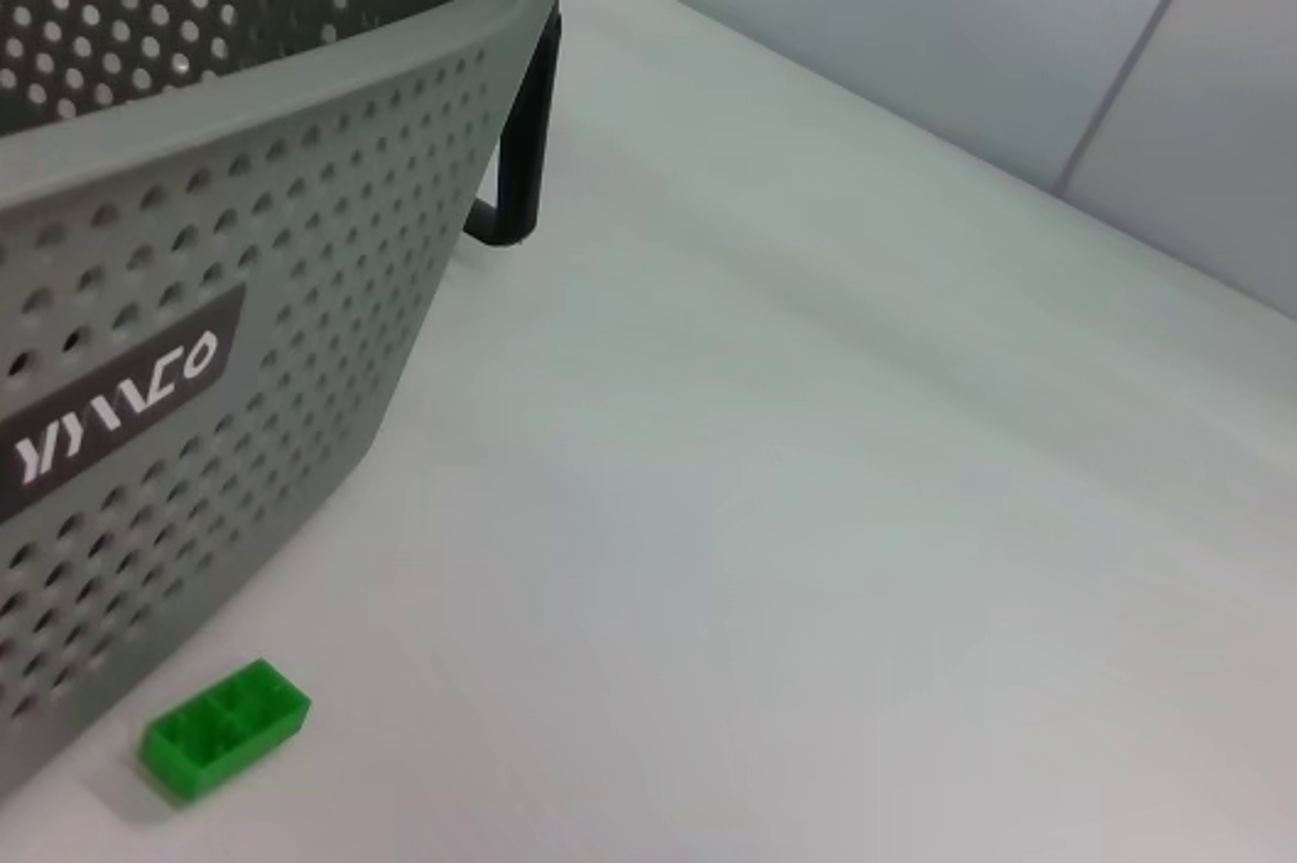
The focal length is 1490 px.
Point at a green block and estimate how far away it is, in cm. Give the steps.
Position in the image: (226, 724)
Edges: (199, 693), (246, 768)
Apparent size = √((246 − 199)² + (768 − 693)²) = 89 px
Real size ≈ 1.8 cm
Depth = focal length × real size ÷ apparent size = 1490 × 1.8 ÷ 89 = 30.1 cm
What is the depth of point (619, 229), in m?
0.615
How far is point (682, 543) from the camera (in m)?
0.445
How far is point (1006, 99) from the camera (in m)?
0.903
